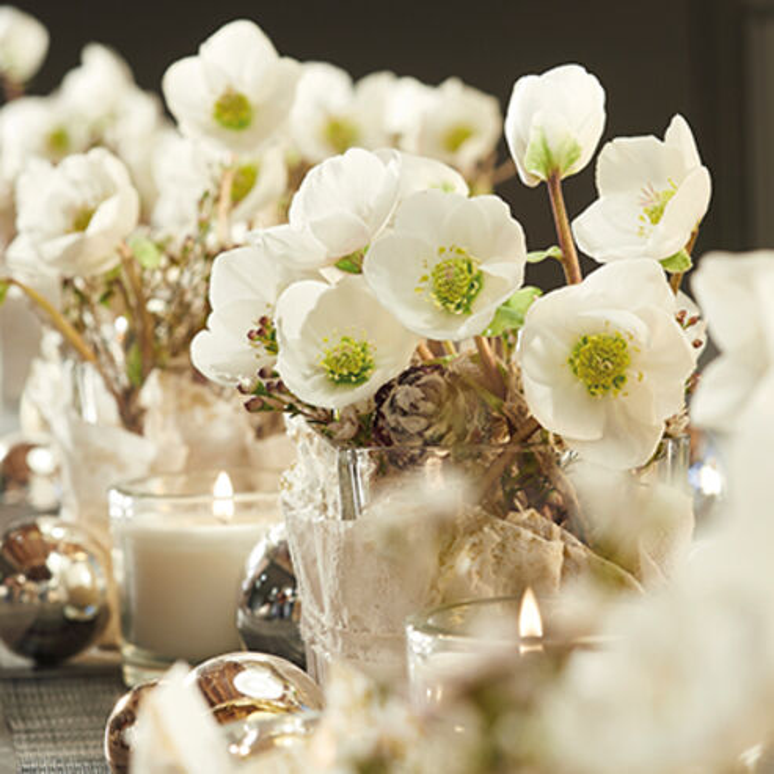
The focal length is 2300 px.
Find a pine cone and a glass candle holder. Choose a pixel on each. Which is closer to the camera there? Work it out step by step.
Pine cone: at (432, 410), depth ≈ 78.7 cm
Glass candle holder: at (184, 562), depth ≈ 103.8 cm
Depths: 78.7 < 103.8
Closer to the camera: pine cone
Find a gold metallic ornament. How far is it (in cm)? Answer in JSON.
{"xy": [255, 686], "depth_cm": 79.0}
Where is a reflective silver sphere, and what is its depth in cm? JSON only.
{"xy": [272, 602], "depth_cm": 95.4}
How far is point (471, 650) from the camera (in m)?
0.692
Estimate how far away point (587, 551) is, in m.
0.776
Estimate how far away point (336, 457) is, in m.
0.804
